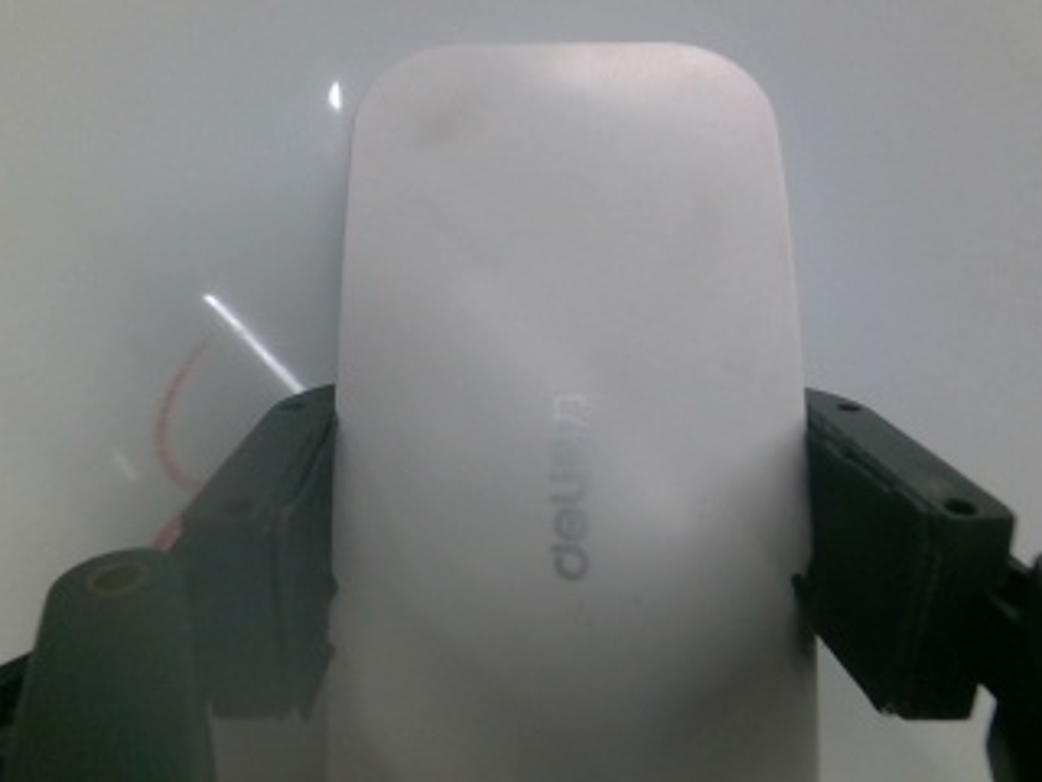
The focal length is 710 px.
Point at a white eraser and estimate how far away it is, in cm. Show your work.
Position in the image: (571, 496)
Opposite edges: (340, 413), (802, 413)
Span in the image = 802 - 340 = 462 px
Real span: about 5.9 cm
Distance = focal length * real span / span in the image = 710 * 5.9 / 462 = 9.1 cm
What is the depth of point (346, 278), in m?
0.10
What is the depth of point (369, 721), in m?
0.09
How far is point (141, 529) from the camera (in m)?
0.12
